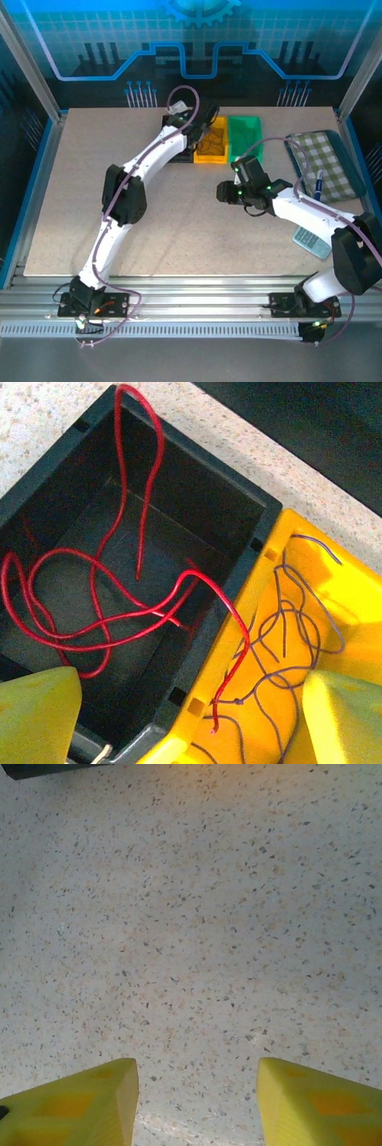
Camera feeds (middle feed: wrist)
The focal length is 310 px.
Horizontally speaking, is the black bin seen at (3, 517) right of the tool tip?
Nope
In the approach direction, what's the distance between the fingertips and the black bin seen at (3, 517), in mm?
64
